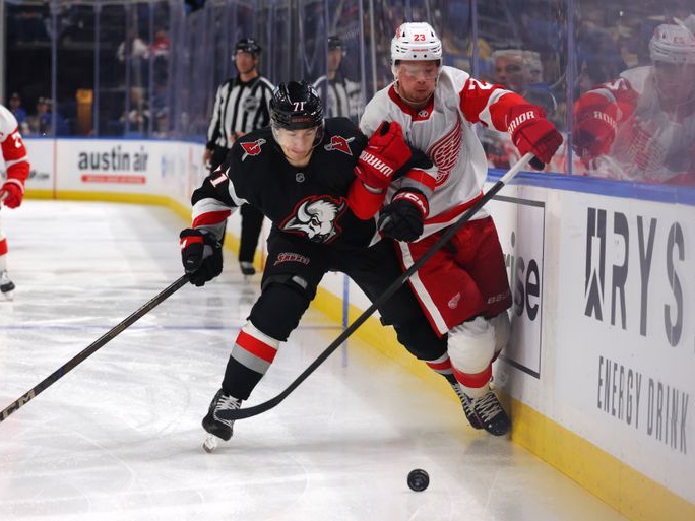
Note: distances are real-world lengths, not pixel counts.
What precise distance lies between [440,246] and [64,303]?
6457mm

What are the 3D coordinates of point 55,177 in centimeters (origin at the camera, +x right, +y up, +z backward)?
(-365, 104, -3015)

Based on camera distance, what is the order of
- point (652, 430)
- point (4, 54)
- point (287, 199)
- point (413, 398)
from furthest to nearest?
point (4, 54)
point (413, 398)
point (287, 199)
point (652, 430)

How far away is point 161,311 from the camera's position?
40.9ft

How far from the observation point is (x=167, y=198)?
28.1m

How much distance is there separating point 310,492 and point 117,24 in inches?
1042

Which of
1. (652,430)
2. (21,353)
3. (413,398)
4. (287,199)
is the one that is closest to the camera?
(652,430)

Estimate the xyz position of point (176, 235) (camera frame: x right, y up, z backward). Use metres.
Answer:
(-1.49, 0.22, -21.08)

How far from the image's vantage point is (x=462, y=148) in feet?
24.1

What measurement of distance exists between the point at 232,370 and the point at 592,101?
4.18 feet

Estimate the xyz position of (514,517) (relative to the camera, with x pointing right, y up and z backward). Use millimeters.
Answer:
(394, -607, -5700)

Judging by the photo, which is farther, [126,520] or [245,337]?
[245,337]

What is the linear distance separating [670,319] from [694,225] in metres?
0.28

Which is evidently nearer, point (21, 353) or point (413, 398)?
point (413, 398)

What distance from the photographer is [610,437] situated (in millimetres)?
5997

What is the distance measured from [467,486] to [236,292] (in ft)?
25.4

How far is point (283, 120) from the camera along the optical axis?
643 cm

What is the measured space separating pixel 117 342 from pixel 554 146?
14.2 ft

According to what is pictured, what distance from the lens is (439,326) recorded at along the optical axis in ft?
23.5

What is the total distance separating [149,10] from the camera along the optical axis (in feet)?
103

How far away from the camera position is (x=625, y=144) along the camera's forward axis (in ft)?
20.3

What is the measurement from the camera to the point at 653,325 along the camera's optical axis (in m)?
5.55
